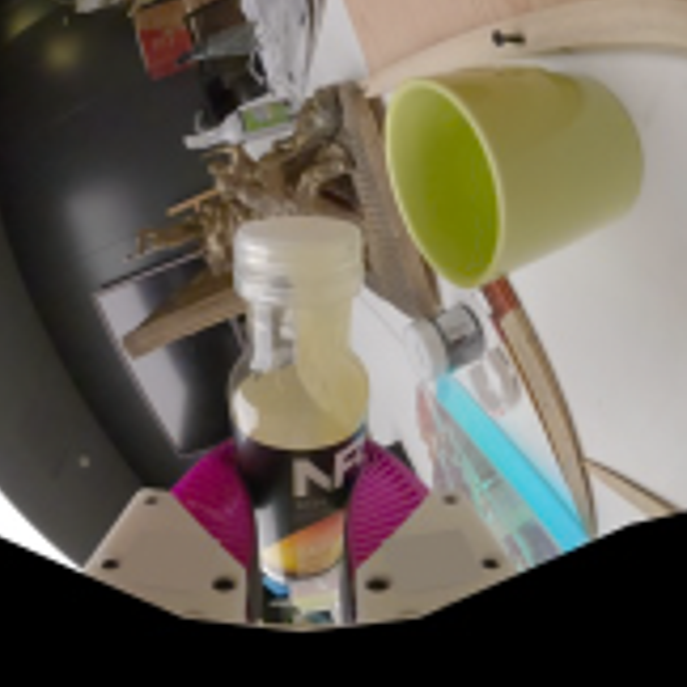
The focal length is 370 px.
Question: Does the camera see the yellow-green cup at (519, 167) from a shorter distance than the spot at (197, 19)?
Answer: yes

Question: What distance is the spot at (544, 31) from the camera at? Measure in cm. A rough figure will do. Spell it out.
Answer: nine centimetres

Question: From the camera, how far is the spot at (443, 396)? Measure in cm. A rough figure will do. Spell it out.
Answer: forty centimetres

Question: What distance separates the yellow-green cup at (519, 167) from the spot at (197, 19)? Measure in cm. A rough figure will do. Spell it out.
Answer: two hundred nine centimetres

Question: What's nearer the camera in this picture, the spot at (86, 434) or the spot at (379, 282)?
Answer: the spot at (379, 282)

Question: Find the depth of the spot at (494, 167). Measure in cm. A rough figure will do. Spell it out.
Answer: eight centimetres

